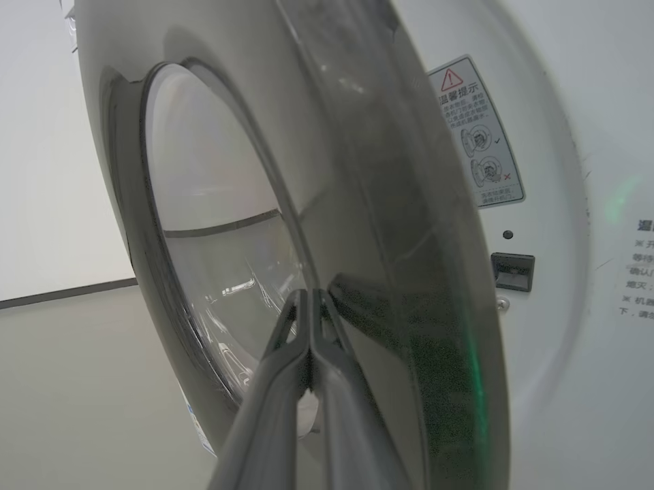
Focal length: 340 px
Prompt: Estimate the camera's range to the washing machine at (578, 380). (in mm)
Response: 208 millimetres

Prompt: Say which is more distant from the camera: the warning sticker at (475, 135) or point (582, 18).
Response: The warning sticker at (475, 135)

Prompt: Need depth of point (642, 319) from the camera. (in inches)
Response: 6.9 inches

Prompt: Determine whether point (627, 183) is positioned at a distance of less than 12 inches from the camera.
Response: Yes

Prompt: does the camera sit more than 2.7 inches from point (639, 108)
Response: Yes

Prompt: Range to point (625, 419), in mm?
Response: 189 millimetres

